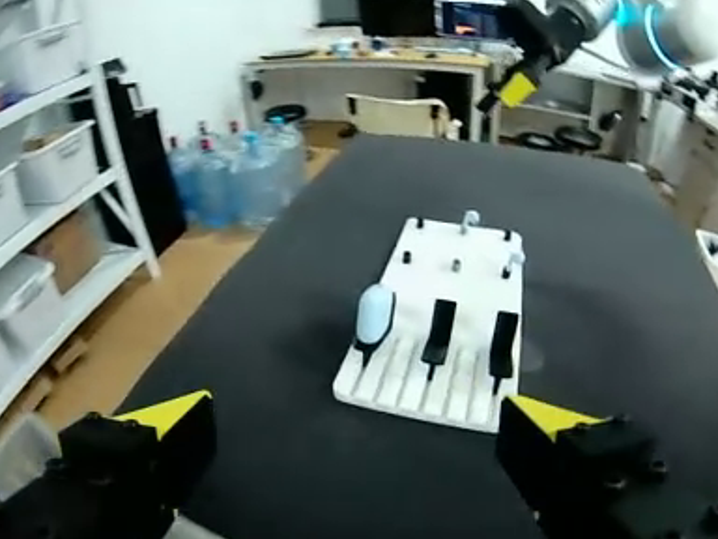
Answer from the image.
Prompt: Estimate depth: the point at (281, 523). (Unit: cm) No need to be exact. Say it as you would aloud.
Response: Twenty-four centimetres.

Prompt: Please estimate how far the point at (283, 36) lies from the point at (436, 72). (Unit: cm) No need to be exact. Say it as you would aloud.
Response: One hundred thirty-five centimetres.

Prompt: More than 100 centimetres between the camera and the point at (247, 68)?
Response: Yep.

Prompt: From where the camera stands, is the point at (283, 36) or the point at (503, 259) closer?
Response: The point at (503, 259).

